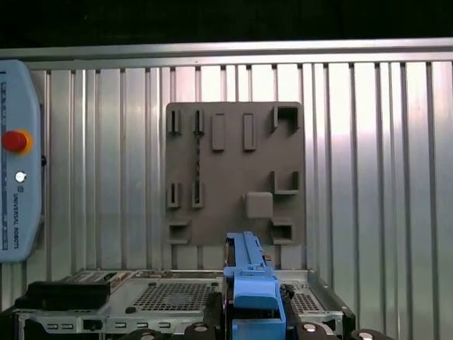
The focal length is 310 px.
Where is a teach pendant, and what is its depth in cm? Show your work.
Position in the image: (8, 159)
Edge pixels: (10, 60), (10, 262)
Size in the image = 262 - 60 = 202 px
True size ≈ 29.1 cm
Depth = focal length * true size / size in the image = 310 * 29.1 / 202 = 44.7 cm
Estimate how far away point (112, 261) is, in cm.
47.4
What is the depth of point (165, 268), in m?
0.473
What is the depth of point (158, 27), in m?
1.298
